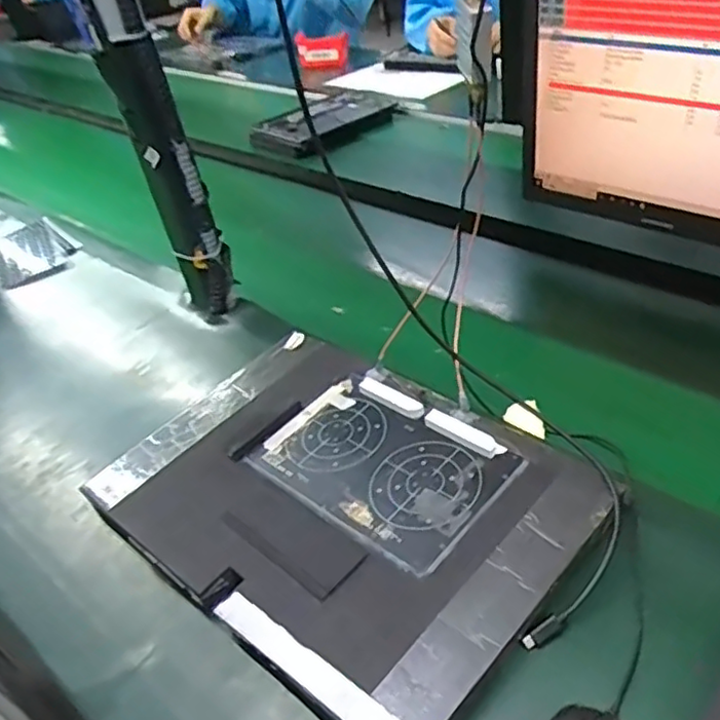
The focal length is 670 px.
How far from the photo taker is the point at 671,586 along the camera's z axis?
436 mm

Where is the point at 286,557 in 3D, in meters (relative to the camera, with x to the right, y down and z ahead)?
(-0.053, 0.147, 0.494)

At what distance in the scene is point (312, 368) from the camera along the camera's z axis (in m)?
0.653

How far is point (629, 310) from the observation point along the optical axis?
2.562 ft

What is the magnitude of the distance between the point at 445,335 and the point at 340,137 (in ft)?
2.409

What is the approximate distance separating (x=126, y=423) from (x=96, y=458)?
0.047 m

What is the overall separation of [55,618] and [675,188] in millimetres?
705

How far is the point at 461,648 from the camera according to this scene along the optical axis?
41.4 centimetres

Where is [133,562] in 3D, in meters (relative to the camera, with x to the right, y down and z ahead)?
(-0.180, 0.165, 0.554)

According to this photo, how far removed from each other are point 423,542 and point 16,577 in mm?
339

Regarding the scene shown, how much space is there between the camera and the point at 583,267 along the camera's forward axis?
0.786 meters

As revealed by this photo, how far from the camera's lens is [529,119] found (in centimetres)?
76.9

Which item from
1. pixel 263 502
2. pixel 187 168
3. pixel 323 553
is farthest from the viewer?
pixel 187 168

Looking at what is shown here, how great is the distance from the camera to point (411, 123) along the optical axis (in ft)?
4.213

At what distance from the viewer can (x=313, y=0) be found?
68.18 inches

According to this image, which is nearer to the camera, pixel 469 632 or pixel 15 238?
pixel 469 632

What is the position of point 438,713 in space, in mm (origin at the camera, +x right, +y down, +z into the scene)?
(48, 214, 386)

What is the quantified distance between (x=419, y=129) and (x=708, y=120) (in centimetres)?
74.1

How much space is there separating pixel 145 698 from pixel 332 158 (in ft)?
3.203

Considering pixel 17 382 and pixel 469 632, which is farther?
pixel 17 382

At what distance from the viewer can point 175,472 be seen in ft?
1.940

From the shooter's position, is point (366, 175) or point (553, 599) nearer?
point (553, 599)

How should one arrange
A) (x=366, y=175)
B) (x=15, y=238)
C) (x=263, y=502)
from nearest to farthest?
(x=263, y=502) → (x=15, y=238) → (x=366, y=175)
